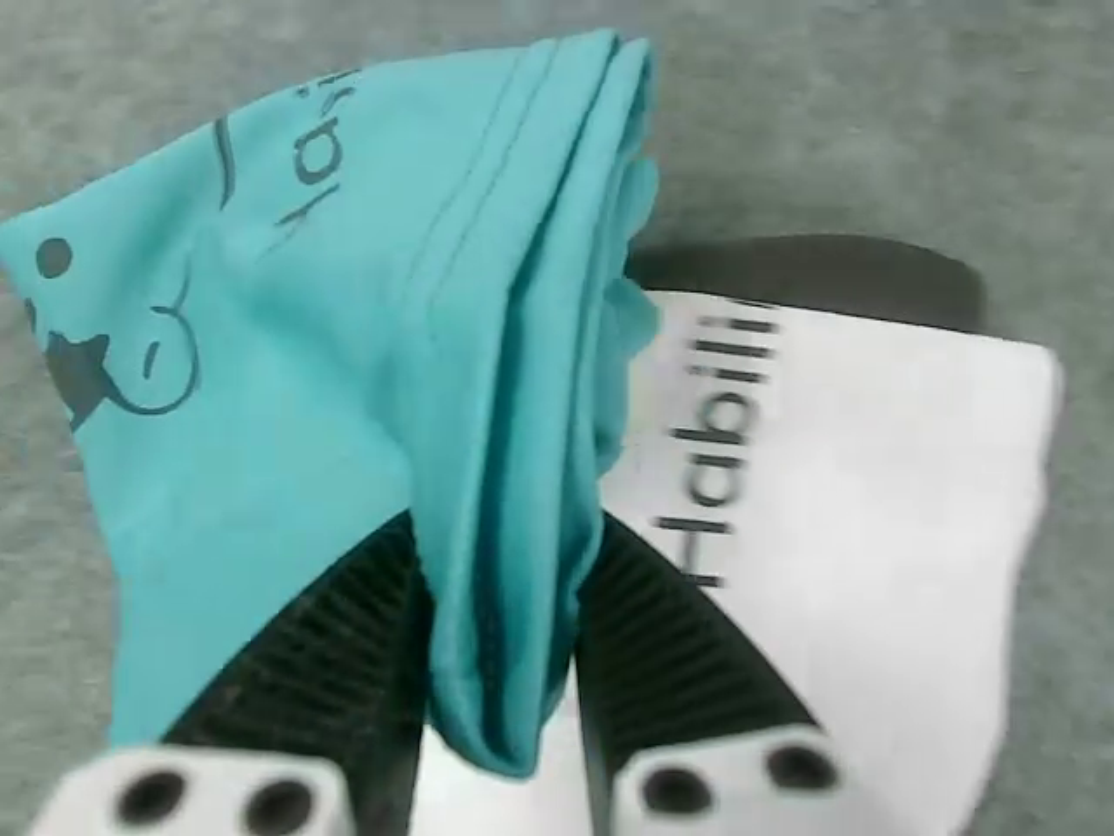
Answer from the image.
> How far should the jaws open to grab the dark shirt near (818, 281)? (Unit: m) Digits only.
0.023
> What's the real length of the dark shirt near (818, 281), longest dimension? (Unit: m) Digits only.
0.107
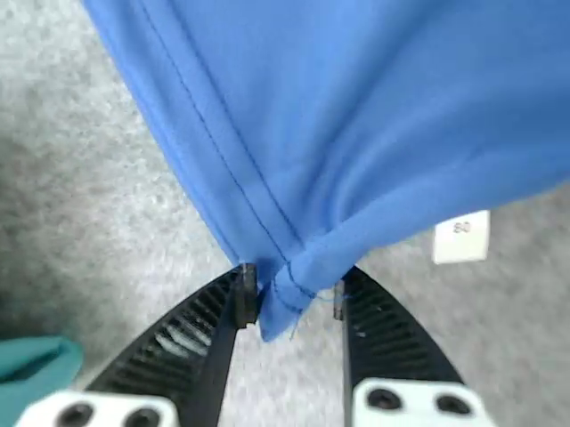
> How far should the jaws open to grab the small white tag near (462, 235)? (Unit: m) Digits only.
0.018
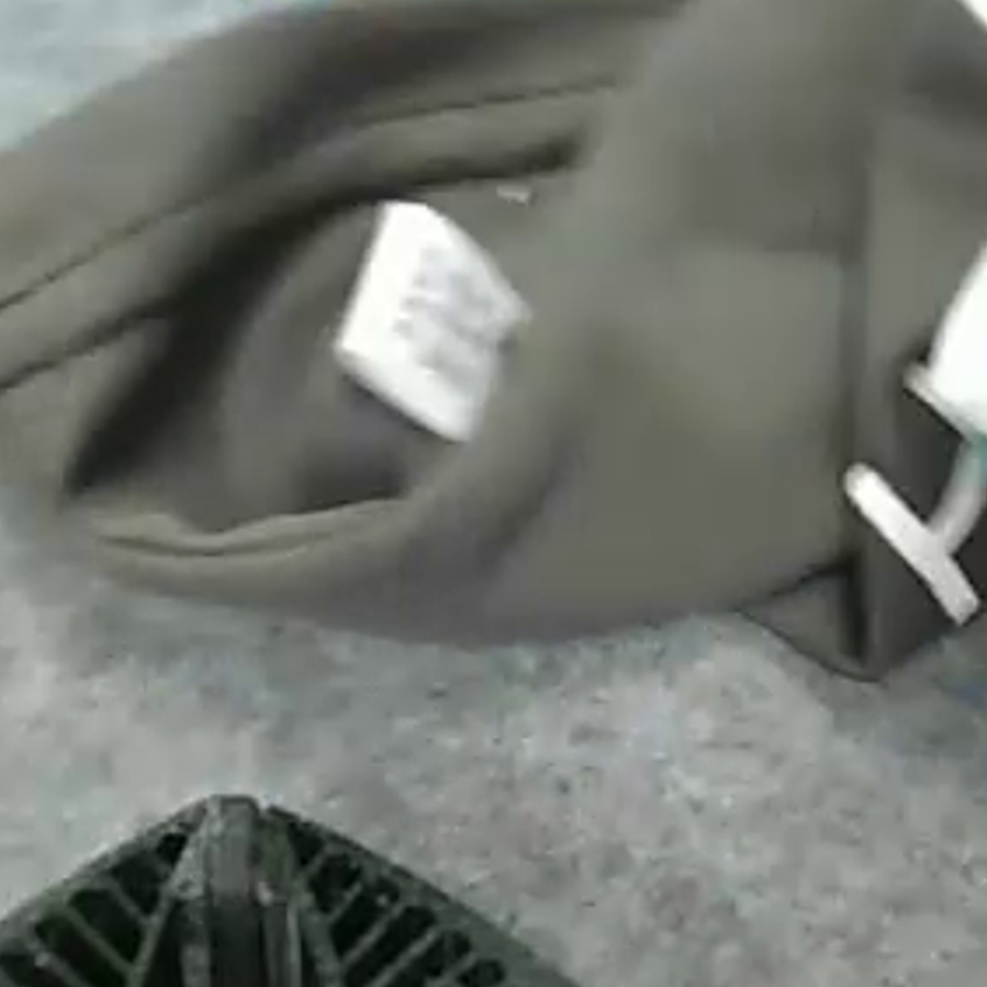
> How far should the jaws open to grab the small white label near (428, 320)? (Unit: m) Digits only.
0.013
